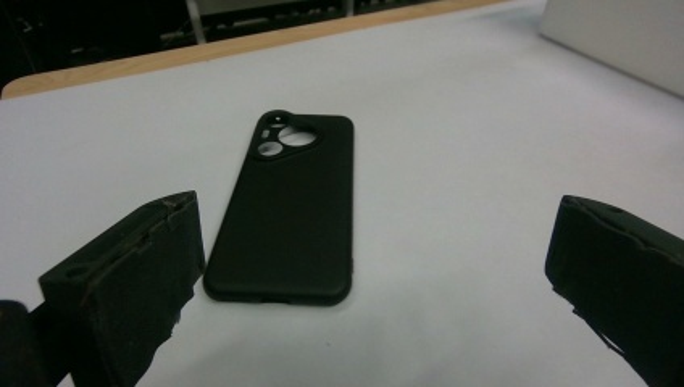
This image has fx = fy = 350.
Relative to the camera, the black phone case seen at (287, 208) sits at a depth of 213 mm.
The spot at pixel (158, 99) and the black phone case seen at (287, 208) sit about 194 mm from each other.
Depth comparison of the spot at pixel (613, 331) and the spot at pixel (158, 99): the farther is the spot at pixel (158, 99).
The distance from the camera to the spot at pixel (396, 28) is 451 mm.
Measured in 3D, the distance from the spot at pixel (291, 353) to the spot at pixel (581, 355) is 137 mm.
